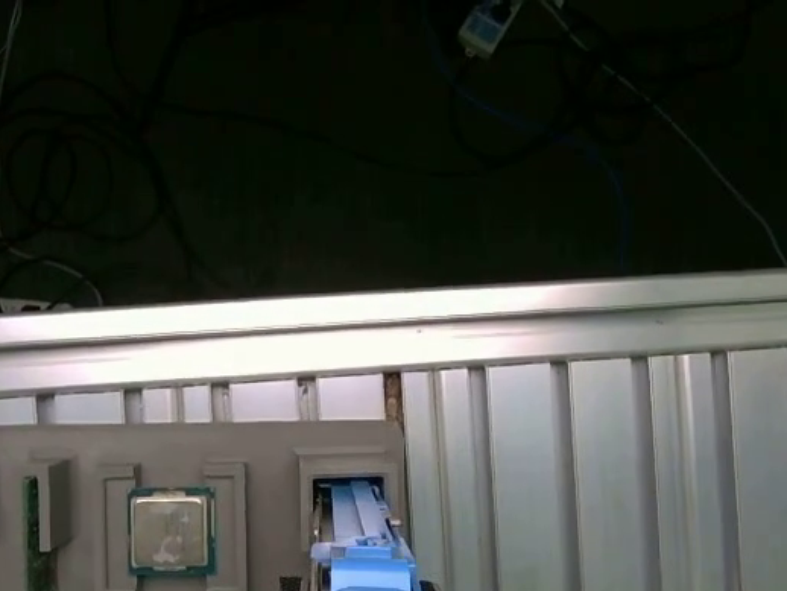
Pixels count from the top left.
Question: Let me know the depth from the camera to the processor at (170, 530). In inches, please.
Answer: The depth is 10.0 inches.

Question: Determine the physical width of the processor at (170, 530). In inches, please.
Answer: About 1.4 inches, judging by the image.

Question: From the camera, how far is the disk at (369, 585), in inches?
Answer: It's roughly 4.9 inches from the lens.

